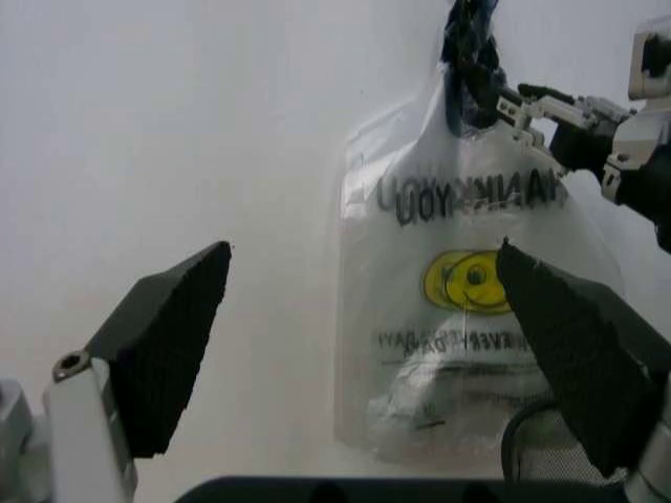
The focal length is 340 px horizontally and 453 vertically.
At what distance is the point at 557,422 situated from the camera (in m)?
0.421

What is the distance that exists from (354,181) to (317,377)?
0.208 m

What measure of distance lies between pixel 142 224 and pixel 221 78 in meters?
0.162

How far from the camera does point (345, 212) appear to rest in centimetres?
39.5

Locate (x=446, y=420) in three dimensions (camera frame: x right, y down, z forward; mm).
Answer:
(144, 161, 429)

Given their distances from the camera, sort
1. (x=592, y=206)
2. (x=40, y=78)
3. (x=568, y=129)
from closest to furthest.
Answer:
(x=568, y=129) → (x=40, y=78) → (x=592, y=206)

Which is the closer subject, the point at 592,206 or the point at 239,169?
the point at 239,169

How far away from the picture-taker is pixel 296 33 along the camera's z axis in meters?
0.394

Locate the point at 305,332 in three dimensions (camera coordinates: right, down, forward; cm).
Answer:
(-3.7, 8.0, 45.2)

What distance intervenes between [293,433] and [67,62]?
0.430m

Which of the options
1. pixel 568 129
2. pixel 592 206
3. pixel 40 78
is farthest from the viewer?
pixel 592 206

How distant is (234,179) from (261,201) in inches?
1.48

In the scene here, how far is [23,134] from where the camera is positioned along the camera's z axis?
1.213 ft

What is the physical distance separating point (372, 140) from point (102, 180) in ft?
1.043

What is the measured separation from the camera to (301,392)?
46.4cm

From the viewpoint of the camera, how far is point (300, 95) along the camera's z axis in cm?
40.5

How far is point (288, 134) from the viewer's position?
0.410m

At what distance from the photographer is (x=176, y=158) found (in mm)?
397

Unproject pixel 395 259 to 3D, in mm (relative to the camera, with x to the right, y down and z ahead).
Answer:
(76, 6, 411)

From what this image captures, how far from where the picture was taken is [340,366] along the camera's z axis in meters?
0.423

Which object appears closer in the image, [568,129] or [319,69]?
[568,129]

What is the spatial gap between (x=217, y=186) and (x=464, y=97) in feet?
1.005

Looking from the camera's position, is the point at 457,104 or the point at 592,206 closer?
the point at 457,104
